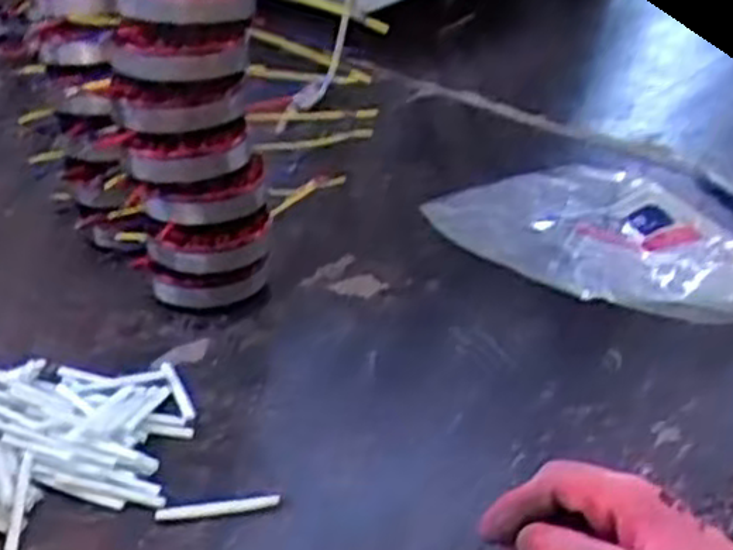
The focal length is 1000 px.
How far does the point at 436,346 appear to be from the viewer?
68.7 cm

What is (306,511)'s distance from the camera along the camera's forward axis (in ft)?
1.802

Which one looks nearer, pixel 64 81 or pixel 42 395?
pixel 42 395

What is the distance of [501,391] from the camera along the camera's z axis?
0.652m

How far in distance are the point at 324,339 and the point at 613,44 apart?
2.359ft

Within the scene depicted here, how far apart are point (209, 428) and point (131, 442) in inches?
1.84

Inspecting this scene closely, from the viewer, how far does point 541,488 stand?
1.620 feet

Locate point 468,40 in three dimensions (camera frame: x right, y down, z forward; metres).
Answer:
(0.128, -0.294, 1.254)

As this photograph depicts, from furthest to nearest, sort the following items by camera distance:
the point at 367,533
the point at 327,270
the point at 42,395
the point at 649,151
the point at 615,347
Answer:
1. the point at 649,151
2. the point at 327,270
3. the point at 615,347
4. the point at 42,395
5. the point at 367,533

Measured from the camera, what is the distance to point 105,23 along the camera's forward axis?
659mm

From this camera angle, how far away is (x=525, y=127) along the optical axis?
974 mm

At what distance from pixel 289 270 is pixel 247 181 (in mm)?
93

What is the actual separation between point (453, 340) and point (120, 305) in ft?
0.778

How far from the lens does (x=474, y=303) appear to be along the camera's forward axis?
0.712 m

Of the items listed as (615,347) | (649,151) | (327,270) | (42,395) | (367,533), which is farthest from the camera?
(649,151)

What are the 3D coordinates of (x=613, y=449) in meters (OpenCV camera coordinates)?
(0.148, 0.104, 0.600)

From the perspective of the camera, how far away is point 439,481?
1.901 feet

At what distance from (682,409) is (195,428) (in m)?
0.304

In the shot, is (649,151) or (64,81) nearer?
(64,81)

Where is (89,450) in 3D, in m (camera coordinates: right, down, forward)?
(-0.154, 0.098, 0.561)

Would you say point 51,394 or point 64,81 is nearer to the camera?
point 51,394

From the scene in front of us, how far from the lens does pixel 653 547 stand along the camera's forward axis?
0.463m

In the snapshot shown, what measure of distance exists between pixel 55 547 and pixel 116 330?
19.8 centimetres
